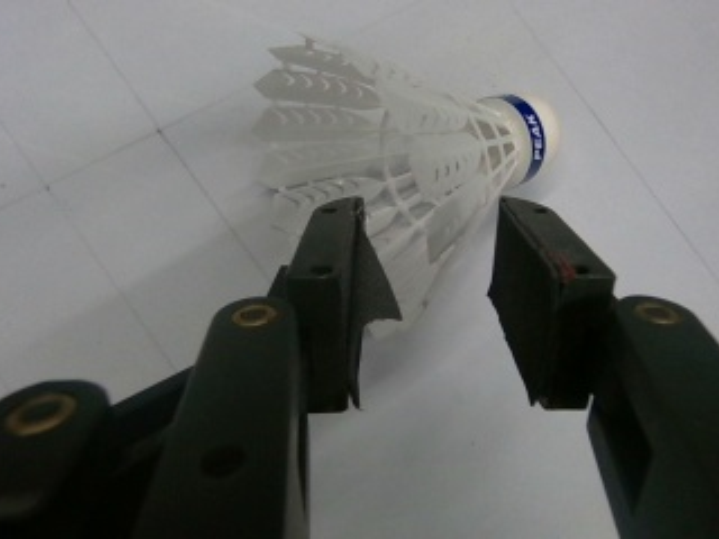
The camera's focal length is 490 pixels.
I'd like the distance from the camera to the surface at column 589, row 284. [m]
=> 0.077m.
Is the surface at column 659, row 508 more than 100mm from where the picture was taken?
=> No.
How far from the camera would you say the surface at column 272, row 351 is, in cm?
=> 7.1cm.
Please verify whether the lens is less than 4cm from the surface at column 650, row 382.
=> No.
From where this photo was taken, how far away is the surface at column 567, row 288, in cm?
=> 7.7cm.
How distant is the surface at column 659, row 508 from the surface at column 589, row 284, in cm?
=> 3.4cm.
